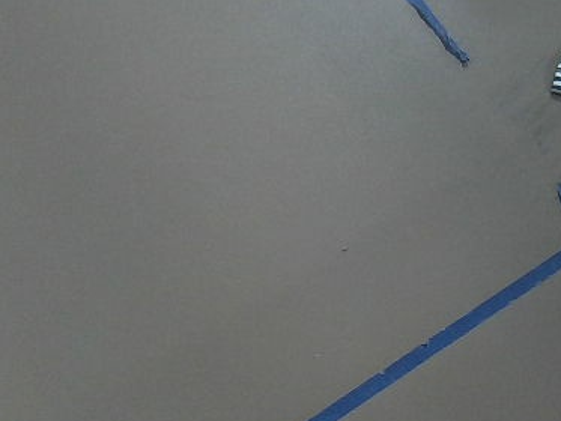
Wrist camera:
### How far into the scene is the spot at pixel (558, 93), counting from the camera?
48.1 cm, roughly.

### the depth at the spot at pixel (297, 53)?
The camera is 48.7 cm from the spot at pixel (297, 53).

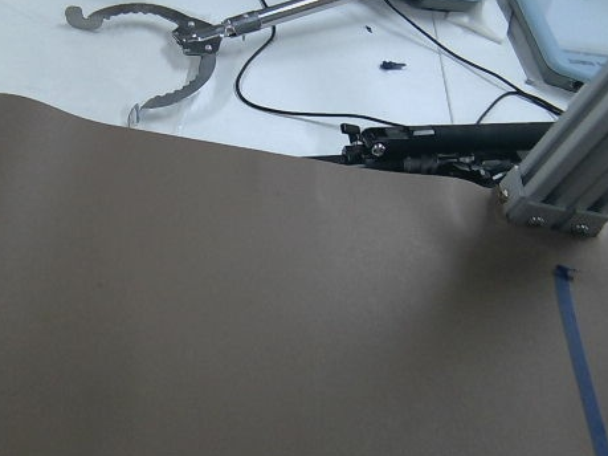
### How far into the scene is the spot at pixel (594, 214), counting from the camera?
41.8 cm, roughly.

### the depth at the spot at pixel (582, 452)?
The camera is 33.9 cm from the spot at pixel (582, 452).

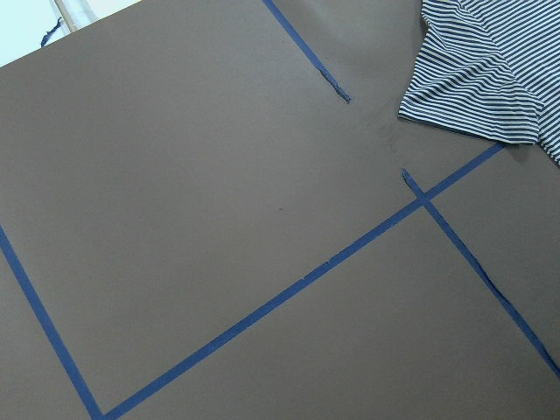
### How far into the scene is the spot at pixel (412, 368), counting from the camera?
41.5 cm, roughly.

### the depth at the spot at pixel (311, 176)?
The camera is 46.4 cm from the spot at pixel (311, 176).

